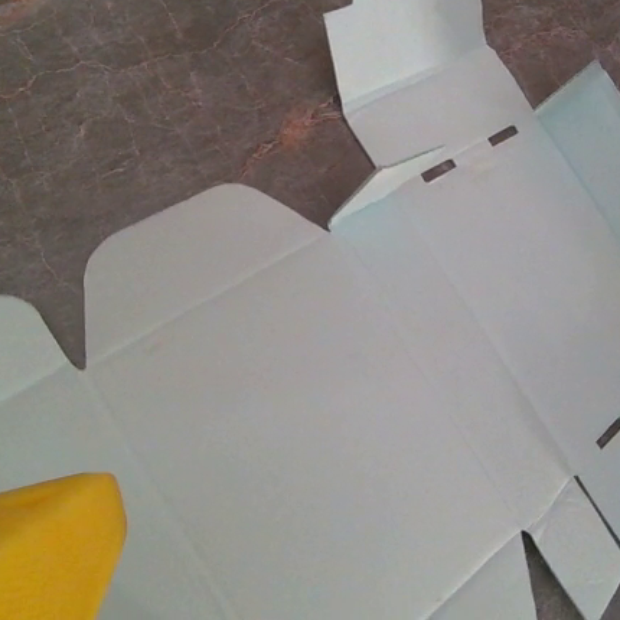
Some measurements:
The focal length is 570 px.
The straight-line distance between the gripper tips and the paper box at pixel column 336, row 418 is 13 centimetres.
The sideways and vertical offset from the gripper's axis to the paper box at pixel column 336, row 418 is 2 centimetres left and 7 centimetres down.
